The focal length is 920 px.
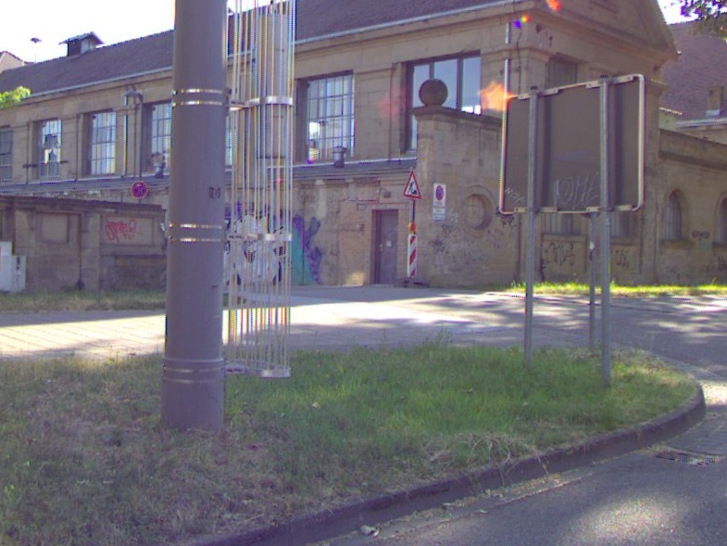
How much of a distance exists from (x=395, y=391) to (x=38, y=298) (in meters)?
7.35

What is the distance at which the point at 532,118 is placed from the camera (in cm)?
1015

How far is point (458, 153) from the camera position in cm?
2534

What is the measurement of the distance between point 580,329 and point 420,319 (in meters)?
2.35

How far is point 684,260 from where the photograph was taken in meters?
37.3

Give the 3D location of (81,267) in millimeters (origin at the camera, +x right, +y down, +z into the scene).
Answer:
(-4988, -85, 15791)

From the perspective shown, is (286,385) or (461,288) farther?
(461,288)

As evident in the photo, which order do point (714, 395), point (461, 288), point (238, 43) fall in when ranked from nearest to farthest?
1. point (238, 43)
2. point (714, 395)
3. point (461, 288)

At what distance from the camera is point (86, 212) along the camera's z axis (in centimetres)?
1580

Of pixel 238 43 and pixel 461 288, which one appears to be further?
pixel 461 288

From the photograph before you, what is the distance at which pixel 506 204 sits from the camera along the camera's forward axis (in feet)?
34.1

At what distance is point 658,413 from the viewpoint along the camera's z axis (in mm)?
8287

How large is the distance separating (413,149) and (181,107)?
2428 centimetres

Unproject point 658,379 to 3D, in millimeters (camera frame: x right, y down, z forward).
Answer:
(2806, 1002, 9976)

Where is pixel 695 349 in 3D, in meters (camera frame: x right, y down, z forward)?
(4.18, 0.95, 13.33)

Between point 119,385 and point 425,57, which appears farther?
point 425,57

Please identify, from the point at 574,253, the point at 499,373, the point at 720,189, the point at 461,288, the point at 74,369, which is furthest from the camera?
the point at 720,189

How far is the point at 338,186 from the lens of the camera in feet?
87.6

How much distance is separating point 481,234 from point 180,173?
20.6 meters

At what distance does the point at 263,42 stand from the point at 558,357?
5.42 metres

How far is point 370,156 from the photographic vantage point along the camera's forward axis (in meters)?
31.2

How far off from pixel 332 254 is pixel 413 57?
758cm

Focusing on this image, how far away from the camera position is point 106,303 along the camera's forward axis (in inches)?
521
